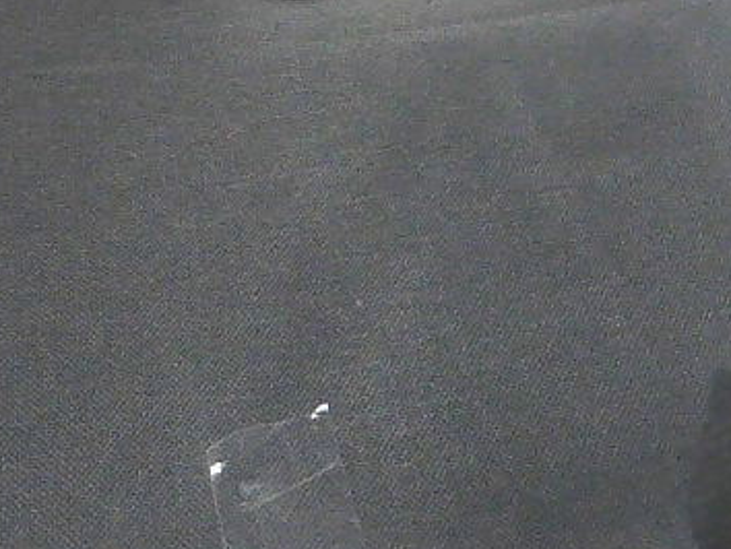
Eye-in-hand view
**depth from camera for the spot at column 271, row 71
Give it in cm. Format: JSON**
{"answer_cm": 40.9}

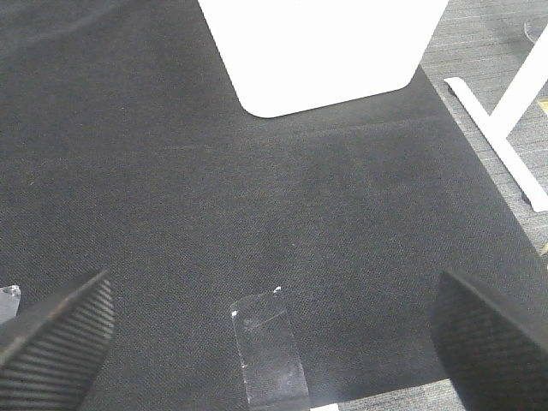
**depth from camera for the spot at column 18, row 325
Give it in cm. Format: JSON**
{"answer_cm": 7.7}

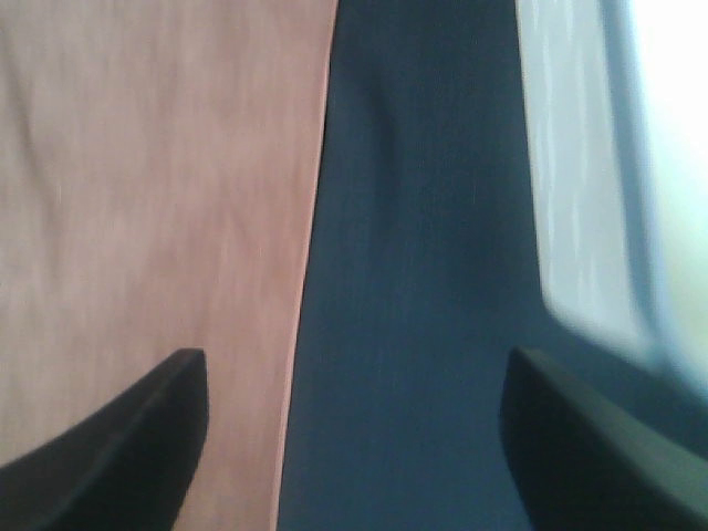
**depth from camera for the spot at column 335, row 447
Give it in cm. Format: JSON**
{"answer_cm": 38.3}

